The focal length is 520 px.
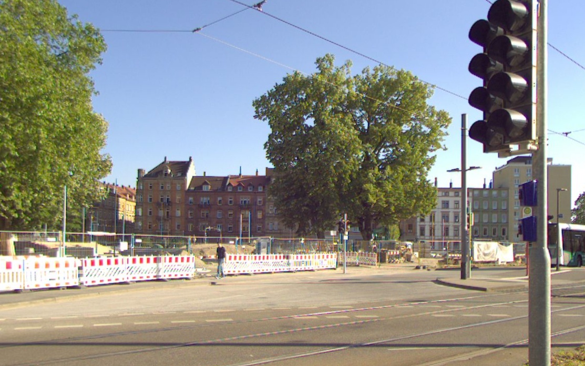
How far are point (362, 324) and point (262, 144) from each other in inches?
2041

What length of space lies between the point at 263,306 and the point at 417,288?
23.3ft

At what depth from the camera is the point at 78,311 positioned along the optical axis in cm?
1090

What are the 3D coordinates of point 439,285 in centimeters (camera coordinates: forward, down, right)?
(1837, 353, 528)

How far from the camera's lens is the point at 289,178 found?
183ft

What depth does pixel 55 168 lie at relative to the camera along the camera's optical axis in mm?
30885

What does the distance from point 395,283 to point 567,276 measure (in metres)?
10.2

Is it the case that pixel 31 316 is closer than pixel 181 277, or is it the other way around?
pixel 31 316

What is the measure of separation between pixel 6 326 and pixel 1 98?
25189 mm

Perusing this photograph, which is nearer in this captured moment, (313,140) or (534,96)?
(534,96)

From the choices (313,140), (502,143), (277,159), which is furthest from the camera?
(277,159)

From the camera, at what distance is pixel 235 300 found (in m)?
13.2

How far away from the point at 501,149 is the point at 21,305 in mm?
11570

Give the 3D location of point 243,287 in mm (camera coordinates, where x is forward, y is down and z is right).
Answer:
(17168, 3399, -1655)

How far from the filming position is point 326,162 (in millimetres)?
50051

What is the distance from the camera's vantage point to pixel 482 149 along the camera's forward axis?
4.55 meters

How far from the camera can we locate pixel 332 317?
1007 centimetres

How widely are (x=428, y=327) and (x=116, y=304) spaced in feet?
24.1

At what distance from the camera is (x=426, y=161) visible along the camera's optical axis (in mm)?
57327

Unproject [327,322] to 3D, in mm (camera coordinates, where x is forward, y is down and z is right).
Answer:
(9524, 2499, 651)

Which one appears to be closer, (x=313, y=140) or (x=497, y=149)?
(x=497, y=149)

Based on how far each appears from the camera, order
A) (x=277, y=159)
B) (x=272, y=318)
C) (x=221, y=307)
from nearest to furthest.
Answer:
(x=272, y=318) → (x=221, y=307) → (x=277, y=159)

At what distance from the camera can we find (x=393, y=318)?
9.99 metres
